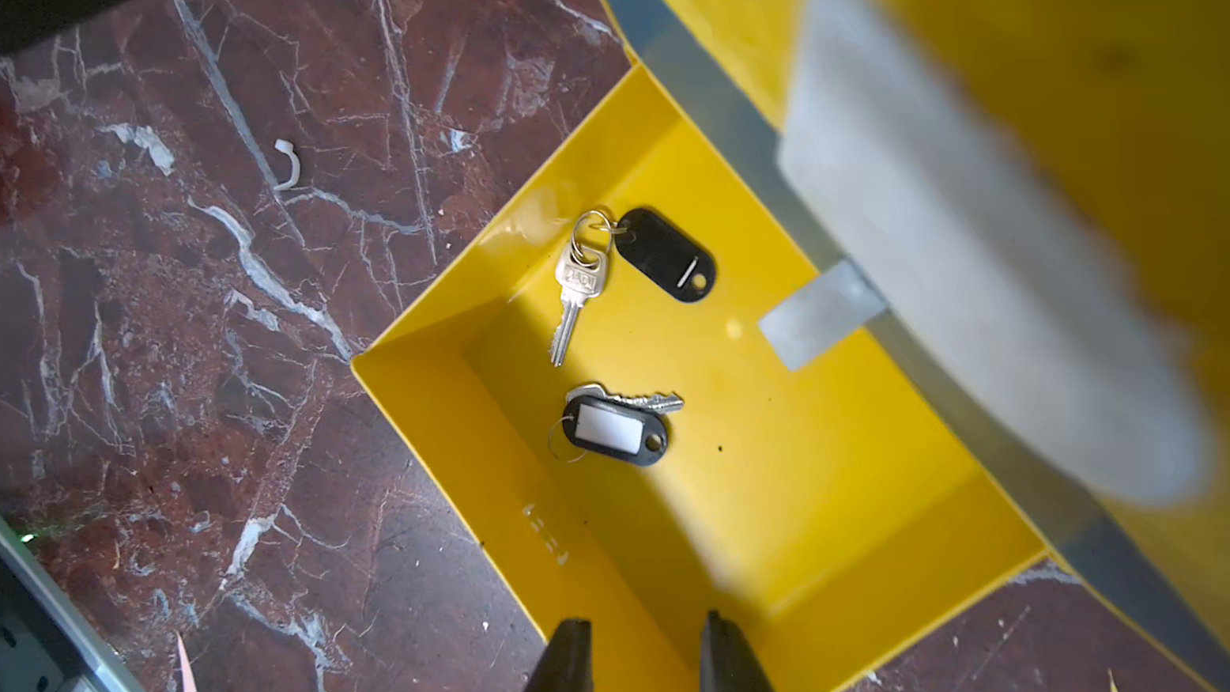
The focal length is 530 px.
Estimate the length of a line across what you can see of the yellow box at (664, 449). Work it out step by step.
True size ≈ 18.7 cm
Edges: (483, 230), (854, 678)
Size in pixels = √((854 - 483)² + (678 - 230)²) = 582 px
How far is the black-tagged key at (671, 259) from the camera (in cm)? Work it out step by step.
True size ≈ 4.8 cm
Edges: (620, 220), (710, 290)
Size in pixels = √((710 - 620)² + (290 - 220)²) = 114 px
Distance = focal length × true size / size in pixels = 530 × 4.8 / 114 = 22.3 cm
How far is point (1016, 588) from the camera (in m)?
0.21
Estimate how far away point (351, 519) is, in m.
0.27
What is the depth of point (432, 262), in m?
0.26
